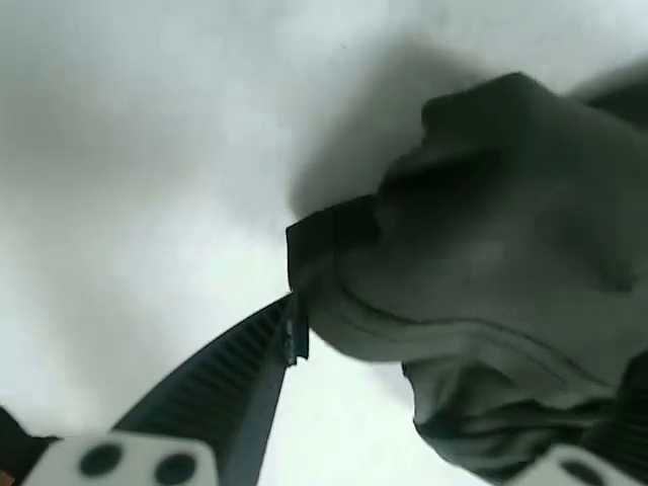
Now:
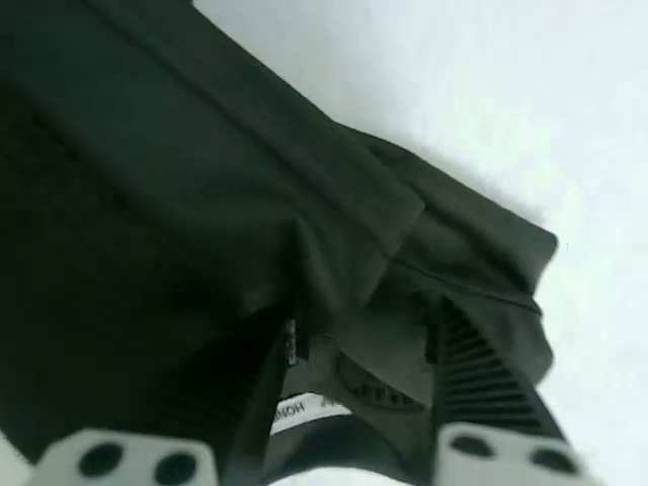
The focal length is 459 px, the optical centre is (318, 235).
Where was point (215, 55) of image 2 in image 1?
out of view
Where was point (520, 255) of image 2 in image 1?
out of view
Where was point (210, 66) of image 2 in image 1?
out of view
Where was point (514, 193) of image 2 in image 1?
out of view
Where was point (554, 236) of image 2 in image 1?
out of view
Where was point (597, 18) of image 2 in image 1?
out of view
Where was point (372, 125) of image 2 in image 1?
out of view
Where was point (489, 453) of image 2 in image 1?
on the gripper
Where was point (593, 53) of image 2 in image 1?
out of view
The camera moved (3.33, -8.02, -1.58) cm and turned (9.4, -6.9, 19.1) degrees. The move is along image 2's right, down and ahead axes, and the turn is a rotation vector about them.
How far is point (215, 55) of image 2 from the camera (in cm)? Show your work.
In image 1: out of view, so can't triangulate
Depth ≈ 13.0 cm
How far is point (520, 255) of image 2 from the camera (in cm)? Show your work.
In image 1: out of view, so can't triangulate
Depth ≈ 14.0 cm
